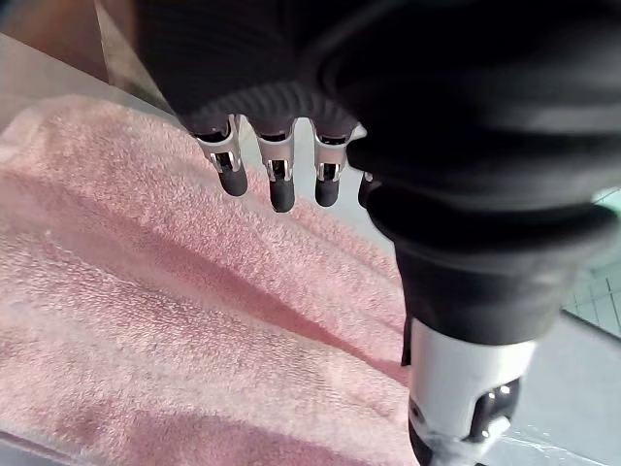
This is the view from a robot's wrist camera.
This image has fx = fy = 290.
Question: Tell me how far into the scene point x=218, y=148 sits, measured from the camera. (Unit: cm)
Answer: 13.7

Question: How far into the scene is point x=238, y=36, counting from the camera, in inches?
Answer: 2.4

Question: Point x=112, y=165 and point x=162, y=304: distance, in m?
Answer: 0.114

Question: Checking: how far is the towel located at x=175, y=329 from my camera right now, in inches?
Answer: 6.9

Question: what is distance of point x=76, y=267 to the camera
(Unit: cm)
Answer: 16.7

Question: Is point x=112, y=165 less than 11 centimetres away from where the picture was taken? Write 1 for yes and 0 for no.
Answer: 0

